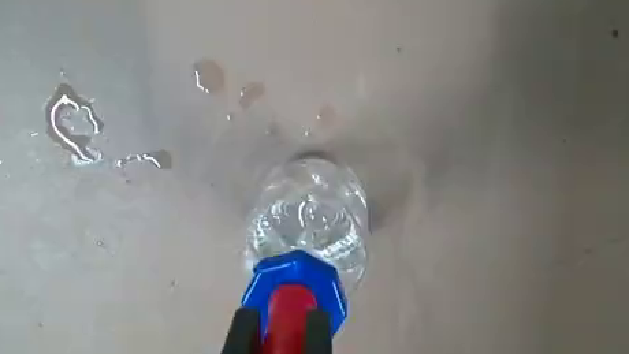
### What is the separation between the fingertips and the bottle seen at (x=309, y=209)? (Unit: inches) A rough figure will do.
3 in

